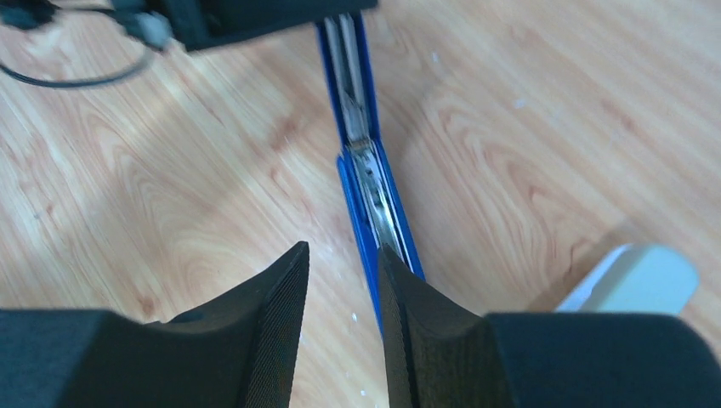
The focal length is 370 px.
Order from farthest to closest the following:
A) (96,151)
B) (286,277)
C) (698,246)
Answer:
(96,151) → (698,246) → (286,277)

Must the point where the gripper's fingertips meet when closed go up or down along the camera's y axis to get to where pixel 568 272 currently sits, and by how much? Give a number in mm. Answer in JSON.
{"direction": "down", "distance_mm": 22}

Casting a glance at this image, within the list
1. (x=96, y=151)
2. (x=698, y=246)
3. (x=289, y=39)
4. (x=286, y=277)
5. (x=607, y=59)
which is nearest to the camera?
(x=286, y=277)

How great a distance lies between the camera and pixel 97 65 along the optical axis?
0.319 meters

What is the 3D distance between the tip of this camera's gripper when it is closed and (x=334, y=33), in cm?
10.2

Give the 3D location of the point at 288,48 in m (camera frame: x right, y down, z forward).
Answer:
(-0.052, -0.117, 0.277)

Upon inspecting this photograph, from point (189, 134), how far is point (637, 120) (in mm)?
309

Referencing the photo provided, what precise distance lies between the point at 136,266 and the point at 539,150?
304 millimetres

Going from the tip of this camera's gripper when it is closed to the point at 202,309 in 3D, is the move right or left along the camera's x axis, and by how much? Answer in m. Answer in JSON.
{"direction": "left", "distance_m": 0.028}

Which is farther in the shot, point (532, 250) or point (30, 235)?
point (30, 235)

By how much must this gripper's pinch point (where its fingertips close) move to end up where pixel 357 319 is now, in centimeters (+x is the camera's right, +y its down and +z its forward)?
(0.6, 5.8, 9.1)

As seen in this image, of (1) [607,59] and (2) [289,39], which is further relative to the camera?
(2) [289,39]

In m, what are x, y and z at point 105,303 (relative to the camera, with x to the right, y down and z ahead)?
(-0.199, 0.080, 0.287)

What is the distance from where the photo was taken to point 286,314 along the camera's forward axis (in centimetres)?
9.9

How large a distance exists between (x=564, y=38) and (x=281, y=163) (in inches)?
8.11

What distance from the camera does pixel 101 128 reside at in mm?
309

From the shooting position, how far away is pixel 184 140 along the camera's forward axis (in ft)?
0.948

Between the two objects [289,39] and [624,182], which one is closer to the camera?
[624,182]

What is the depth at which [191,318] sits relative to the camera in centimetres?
7.2

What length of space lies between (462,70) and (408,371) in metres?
0.227

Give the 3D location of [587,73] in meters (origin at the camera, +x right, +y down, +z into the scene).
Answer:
(0.144, -0.080, 0.227)

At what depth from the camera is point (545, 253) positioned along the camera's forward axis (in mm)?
220

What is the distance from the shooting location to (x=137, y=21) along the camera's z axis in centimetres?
12.5

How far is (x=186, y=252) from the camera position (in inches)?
10.86

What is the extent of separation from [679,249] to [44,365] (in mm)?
271

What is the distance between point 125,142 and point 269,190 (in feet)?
0.461

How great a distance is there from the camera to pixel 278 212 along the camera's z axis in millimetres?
263
